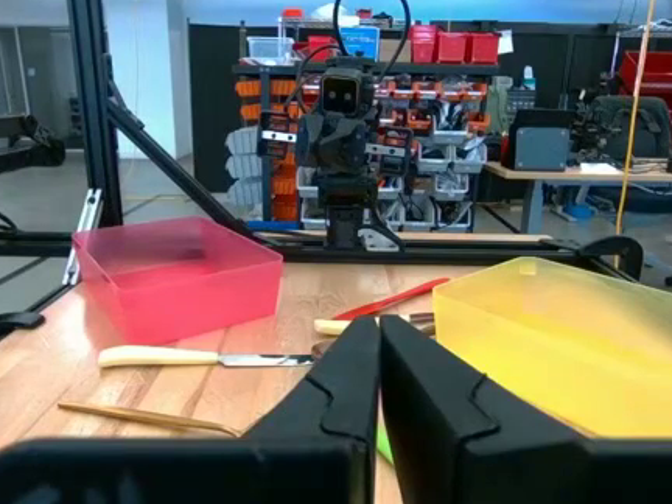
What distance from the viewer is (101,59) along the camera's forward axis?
0.684m

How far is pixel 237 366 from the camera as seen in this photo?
47.6cm

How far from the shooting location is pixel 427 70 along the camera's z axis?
2.186 m

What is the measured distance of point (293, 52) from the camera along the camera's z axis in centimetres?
271.8

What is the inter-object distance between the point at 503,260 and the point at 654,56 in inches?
181.31

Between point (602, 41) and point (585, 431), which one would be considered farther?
point (602, 41)

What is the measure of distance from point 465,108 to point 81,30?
186.7 cm

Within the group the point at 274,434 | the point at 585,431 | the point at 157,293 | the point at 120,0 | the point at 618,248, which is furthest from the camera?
the point at 120,0

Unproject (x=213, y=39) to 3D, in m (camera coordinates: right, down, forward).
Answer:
(-0.934, -1.622, 3.813)

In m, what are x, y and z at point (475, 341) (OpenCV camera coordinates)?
(0.127, 0.082, 0.465)

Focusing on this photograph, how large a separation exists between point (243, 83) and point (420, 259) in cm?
222.6

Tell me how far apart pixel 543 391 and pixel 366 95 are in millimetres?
381

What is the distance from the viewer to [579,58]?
4.586 m

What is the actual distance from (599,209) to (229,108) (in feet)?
9.295

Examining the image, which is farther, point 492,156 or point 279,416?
point 492,156

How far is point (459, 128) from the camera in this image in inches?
89.23

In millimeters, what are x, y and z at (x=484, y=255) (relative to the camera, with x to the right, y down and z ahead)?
(226, 6, 774)

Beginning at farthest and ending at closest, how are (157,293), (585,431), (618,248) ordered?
1. (618,248)
2. (157,293)
3. (585,431)

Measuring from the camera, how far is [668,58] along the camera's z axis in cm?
427.8

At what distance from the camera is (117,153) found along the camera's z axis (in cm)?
73.0

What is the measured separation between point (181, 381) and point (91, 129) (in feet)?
1.443

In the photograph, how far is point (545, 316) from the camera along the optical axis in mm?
582

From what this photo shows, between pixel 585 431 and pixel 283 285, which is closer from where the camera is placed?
pixel 585 431
